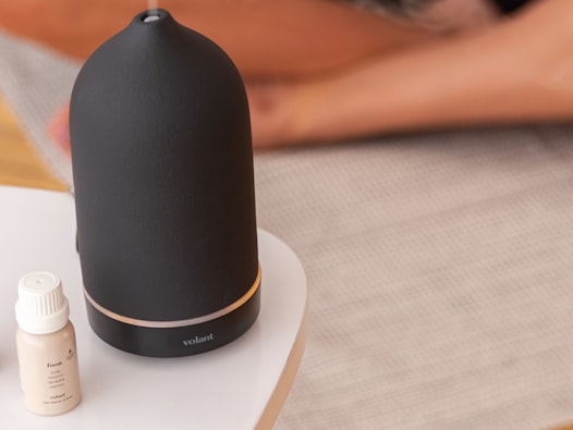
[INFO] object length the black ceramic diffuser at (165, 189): 0.170 m
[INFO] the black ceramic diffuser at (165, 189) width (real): 0.087 m
